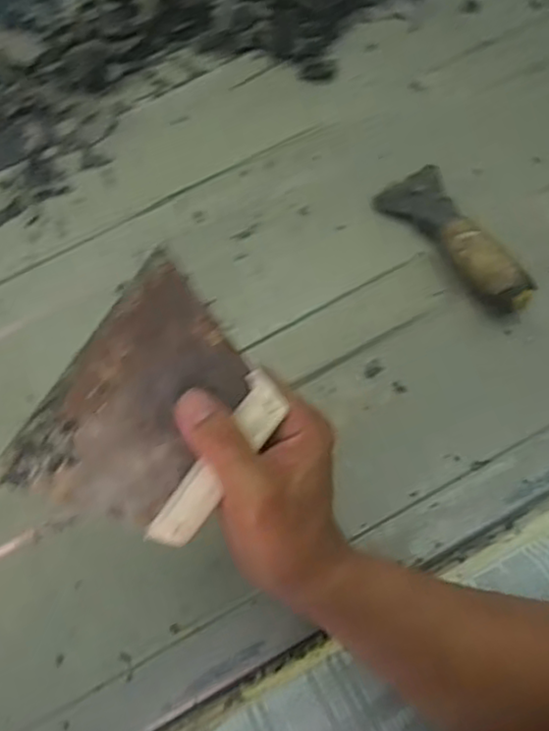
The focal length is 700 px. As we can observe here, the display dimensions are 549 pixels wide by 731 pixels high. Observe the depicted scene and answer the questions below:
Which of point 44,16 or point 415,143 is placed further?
point 44,16

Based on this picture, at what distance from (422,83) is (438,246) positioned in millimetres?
171

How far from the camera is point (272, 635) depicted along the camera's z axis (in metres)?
0.447

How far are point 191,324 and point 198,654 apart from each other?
0.746 ft

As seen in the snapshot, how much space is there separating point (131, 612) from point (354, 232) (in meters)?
0.324

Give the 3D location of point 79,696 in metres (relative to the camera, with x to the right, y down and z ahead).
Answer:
(-0.123, 0.208, 0.434)

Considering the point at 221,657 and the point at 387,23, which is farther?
the point at 387,23

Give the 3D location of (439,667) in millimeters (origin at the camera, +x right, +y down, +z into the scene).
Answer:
(88, 161, 368)

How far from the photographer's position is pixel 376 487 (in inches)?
18.80

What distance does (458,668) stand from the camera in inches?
14.42

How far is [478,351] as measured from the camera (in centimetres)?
51.5

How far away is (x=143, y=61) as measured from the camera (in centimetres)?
65.4

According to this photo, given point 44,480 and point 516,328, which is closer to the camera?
point 44,480

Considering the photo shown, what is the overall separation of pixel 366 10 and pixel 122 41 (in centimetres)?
22.9

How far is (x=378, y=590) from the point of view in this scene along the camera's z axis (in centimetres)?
36.8

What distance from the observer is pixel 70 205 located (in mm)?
592

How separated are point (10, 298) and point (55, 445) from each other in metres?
0.231

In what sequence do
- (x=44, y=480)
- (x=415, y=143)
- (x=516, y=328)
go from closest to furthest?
1. (x=44, y=480)
2. (x=516, y=328)
3. (x=415, y=143)

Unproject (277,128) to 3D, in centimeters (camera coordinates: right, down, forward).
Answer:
(0.3, -20.3, 60.2)

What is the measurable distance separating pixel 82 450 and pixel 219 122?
36.6cm

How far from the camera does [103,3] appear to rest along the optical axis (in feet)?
2.099

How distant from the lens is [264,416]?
1.152 feet

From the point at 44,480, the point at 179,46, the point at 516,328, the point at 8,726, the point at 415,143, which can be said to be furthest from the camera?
the point at 179,46
